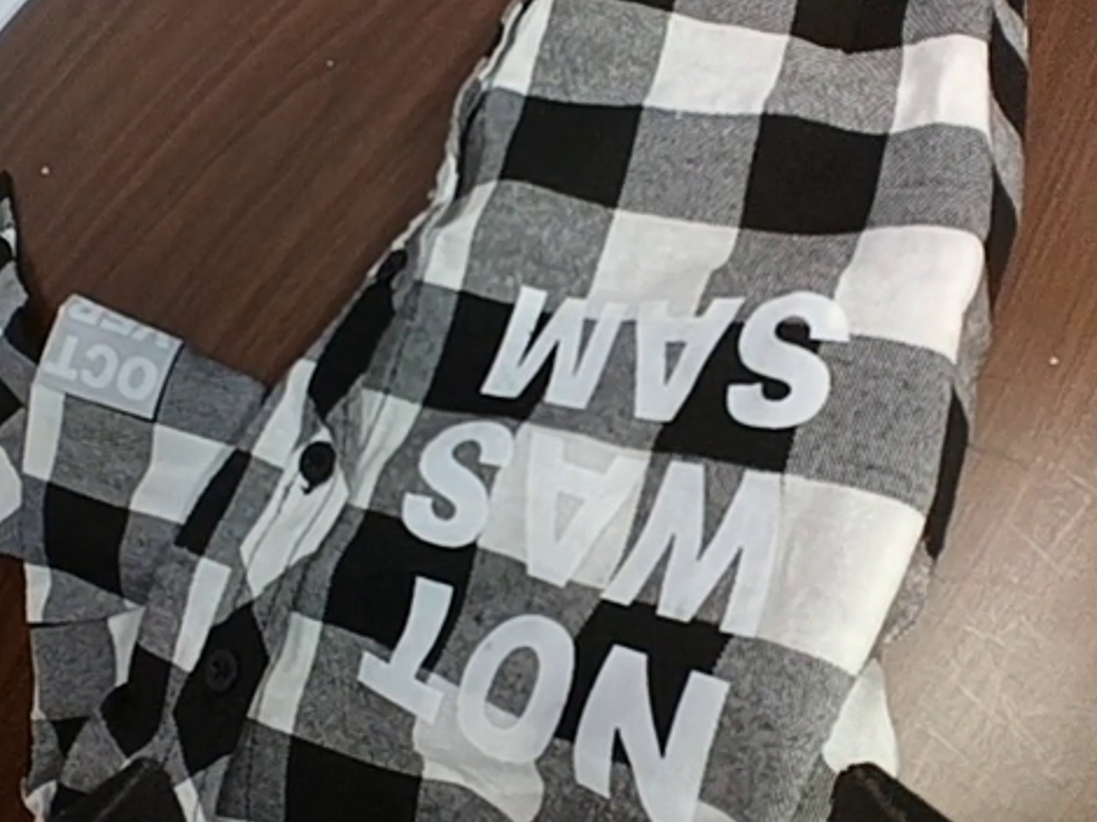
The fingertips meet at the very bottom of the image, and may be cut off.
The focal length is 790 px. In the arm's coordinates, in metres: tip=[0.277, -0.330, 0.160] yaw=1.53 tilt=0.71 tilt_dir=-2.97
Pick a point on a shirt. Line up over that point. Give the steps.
Shirt: pixel (484, 622)
Spot straight below the gripper: (564, 737)
Gap right in the picture: about -0.022 m
Gap up in the picture: about 0.025 m
Picture right, in the arm's axes = (cos(yaw), sin(yaw)) = (cos(1.53), sin(1.53)) = (0.041, 0.999)
Picture up, in the arm's axes = (-sin(yaw), cos(yaw)) = (-0.999, 0.041)
Move = gap right * picture right + gap up * picture up = -0.022 * (0.041, 0.999) + 0.025 * (-0.999, 0.041) = (-0.026, -0.021) m
Goal = tip + move = (0.277, -0.330) + (-0.026, -0.021) = (0.251, -0.351) m
Distance to move = sqrt((-0.026)^2 + (-0.021)^2) = 0.033 m
Lined up before the move (within 0.02 m)? 0.033 >= 0.02, so no
